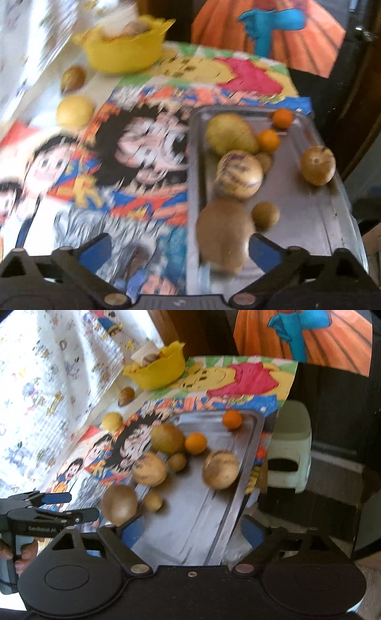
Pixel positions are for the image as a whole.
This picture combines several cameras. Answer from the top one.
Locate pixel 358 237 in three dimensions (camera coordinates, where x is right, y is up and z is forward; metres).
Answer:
(0.204, -0.090, 0.192)

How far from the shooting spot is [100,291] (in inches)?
2.23

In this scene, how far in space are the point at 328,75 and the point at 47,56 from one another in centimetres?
99.3

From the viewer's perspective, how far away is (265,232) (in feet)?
0.711

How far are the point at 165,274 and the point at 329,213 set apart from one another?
0.211 m

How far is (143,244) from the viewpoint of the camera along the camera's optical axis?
0.197 m

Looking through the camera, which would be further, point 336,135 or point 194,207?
point 336,135

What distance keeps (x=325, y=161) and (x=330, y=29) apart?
0.751m

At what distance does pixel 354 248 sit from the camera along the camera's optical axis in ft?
0.612

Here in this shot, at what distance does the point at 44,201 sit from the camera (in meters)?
0.214

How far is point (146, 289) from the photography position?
0.536 ft

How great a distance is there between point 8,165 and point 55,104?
0.160 metres

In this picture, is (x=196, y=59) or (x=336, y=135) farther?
(x=336, y=135)

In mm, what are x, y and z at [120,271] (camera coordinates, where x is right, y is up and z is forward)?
(-65, -107, 175)

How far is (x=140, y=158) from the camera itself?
0.920 feet

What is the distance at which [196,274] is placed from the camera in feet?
0.571

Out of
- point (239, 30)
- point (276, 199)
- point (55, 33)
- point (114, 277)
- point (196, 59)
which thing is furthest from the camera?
point (239, 30)

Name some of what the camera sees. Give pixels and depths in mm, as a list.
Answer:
- steel tray (311, 214): 233 mm
- lemon (75, 111): 293 mm
- green mango (229, 133): 256 mm
- yellow bowl (122, 54): 381 mm
- big brown fruit (222, 237): 170 mm
